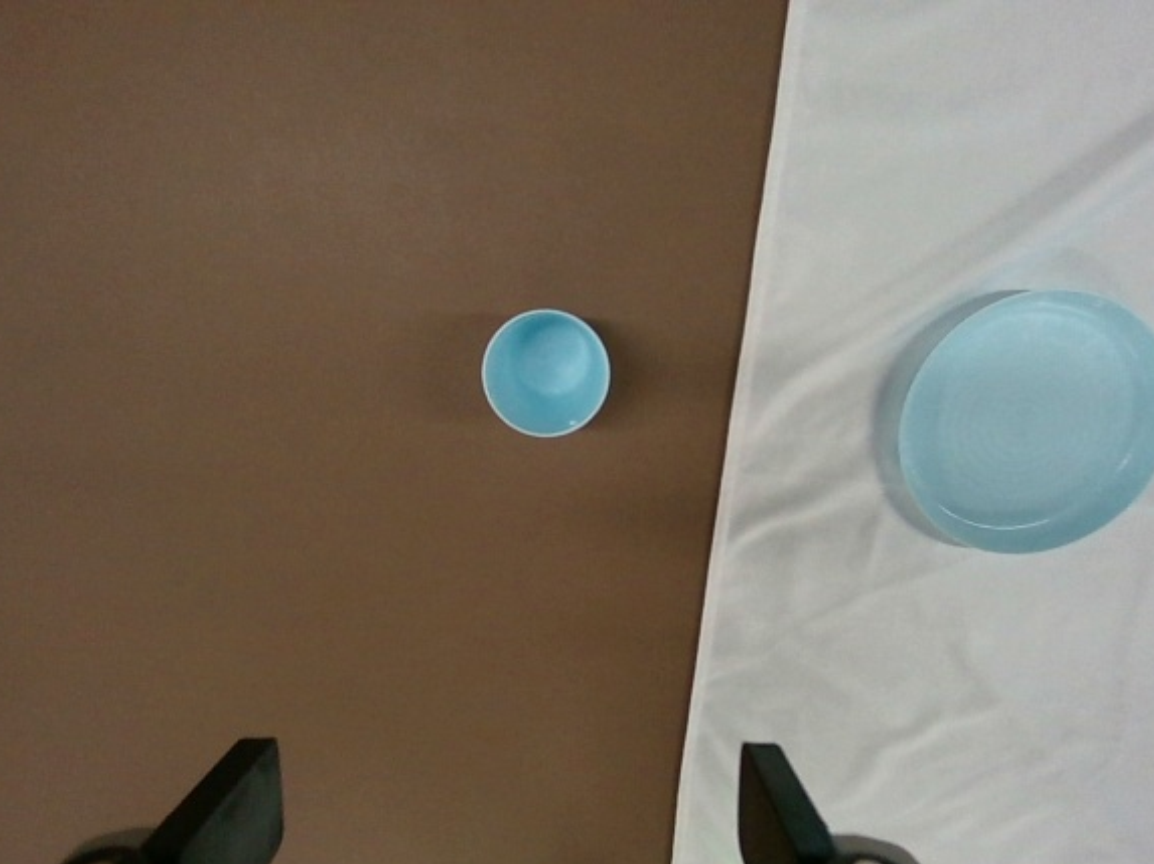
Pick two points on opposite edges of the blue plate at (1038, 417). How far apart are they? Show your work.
Real size ≈ 18.2 cm
Opposite edges: (1037, 293), (1037, 550)
Apparent size = 550 − 293 = 257 px
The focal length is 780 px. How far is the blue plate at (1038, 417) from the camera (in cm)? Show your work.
Depth = focal length × real size ÷ apparent size = 780 × 18.2 ÷ 257 = 55.2 cm
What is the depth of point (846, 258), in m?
0.519
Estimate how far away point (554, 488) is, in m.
0.574
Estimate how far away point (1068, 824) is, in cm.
63.6
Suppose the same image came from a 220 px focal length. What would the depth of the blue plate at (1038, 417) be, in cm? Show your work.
Depth = focal length × real size ÷ apparent size = 220 × 18.2 ÷ 257 = 15.6 cm
